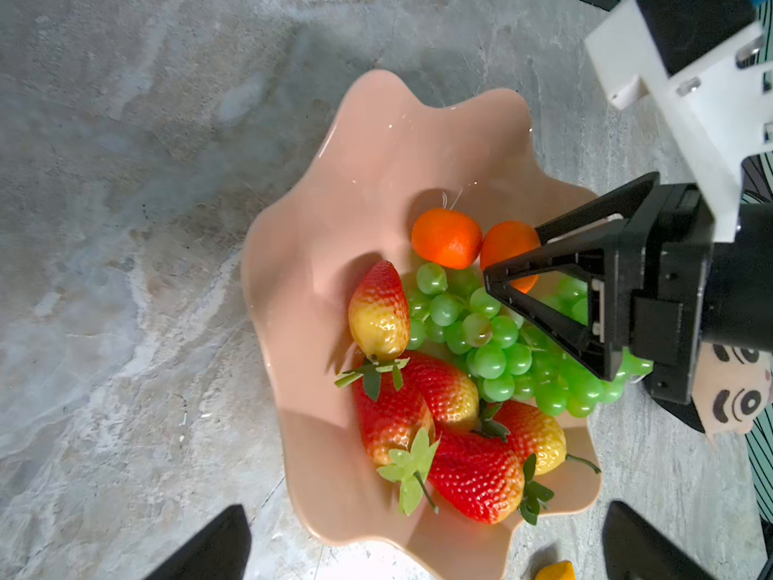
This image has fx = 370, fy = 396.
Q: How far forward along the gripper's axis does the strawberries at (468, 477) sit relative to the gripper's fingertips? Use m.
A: Roughly 0.077 m ahead of the tips.
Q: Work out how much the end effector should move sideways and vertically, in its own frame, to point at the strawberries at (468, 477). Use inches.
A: The gripper should go 0.9 in right and 3.1 in down.
